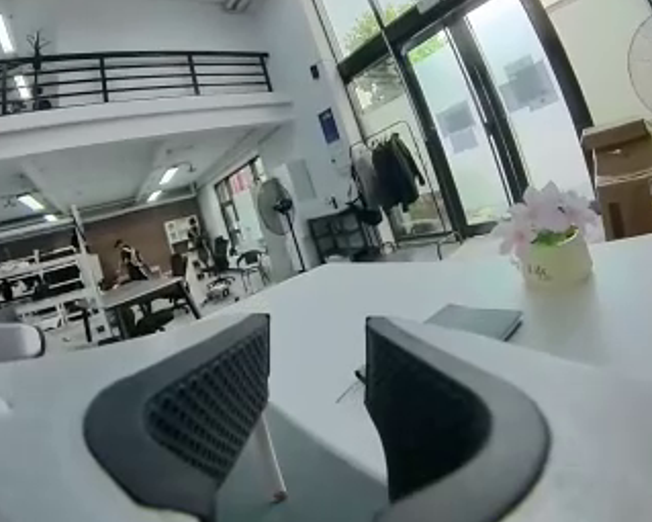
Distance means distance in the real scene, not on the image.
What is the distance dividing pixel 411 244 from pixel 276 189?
2.054m

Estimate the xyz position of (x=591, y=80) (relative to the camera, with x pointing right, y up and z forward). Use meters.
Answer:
(2.349, 1.354, 1.882)

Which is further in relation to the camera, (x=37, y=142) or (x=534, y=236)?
(x=37, y=142)

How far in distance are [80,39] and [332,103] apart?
3.617m

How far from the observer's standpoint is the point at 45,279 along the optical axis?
591.3 cm

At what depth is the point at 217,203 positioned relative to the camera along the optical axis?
6.432 metres

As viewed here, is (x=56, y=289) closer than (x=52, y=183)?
No

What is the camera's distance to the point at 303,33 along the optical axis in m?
3.594

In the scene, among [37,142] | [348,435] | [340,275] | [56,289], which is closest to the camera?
[348,435]

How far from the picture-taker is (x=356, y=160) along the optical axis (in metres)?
3.596

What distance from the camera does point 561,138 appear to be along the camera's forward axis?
2.322 m

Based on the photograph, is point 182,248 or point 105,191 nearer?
point 105,191

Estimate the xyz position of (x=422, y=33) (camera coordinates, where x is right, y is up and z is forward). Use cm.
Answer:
(112.7, 244.4, 272.6)

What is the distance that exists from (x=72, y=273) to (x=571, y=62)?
962.9cm

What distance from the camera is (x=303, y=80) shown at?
3.965m

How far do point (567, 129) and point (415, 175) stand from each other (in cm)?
159.4

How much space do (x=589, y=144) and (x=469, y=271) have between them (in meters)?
2.182

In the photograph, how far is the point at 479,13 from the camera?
88.66 inches

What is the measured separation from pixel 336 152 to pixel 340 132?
0.301 m

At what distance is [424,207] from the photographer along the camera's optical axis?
12.268 feet

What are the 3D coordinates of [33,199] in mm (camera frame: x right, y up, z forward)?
(-5001, 683, 4040)

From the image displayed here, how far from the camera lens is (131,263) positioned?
6.075 metres

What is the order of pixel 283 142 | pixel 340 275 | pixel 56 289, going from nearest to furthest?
pixel 340 275, pixel 283 142, pixel 56 289
